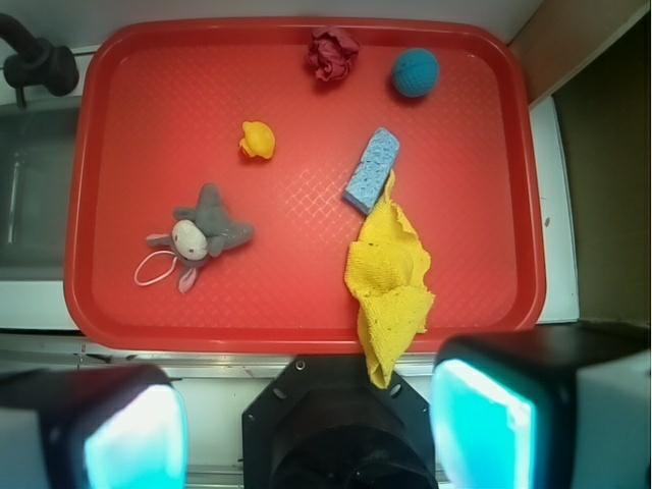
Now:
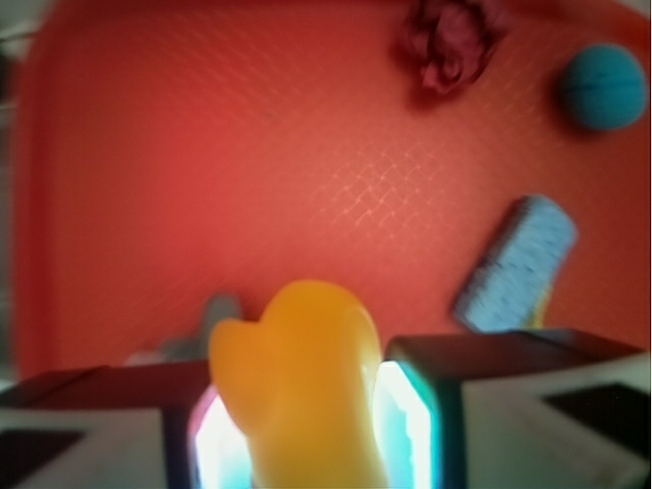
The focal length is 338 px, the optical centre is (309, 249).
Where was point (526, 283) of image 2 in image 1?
[377, 172]
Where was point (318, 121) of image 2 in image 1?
[265, 101]
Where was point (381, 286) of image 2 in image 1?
[303, 185]
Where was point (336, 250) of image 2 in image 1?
[277, 166]
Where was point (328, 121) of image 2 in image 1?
[270, 100]
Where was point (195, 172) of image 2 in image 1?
[197, 128]
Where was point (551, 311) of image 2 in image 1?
[402, 197]
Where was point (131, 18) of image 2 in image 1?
[163, 50]
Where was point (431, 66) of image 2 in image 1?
[319, 69]
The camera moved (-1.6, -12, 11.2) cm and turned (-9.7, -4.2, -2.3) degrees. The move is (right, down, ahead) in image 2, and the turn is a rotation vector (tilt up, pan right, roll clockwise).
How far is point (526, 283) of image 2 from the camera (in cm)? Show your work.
Same point in image 1: (377, 172)
Lens distortion: too large to triangulate
Estimated depth ≈ 14.3 cm
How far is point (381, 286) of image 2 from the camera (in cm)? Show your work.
Same point in image 1: (303, 185)
Lens distortion: small
Without the rotation = (303, 185) rotated by (9.7, 4.2, 2.3) degrees = (332, 123)
Disparity in y = 123 - 286 = -163 px
Pixels from centre = 123 - 249 = -126 px
Depth = (focal length * move down - pixels from centre * move ahead) / disparity = (338 * (-12) - (-126) * 11.2) / (-163) = (-4056 - (-1411.2)) / (-163) = -2644.8 / (-163) = 16.2 cm
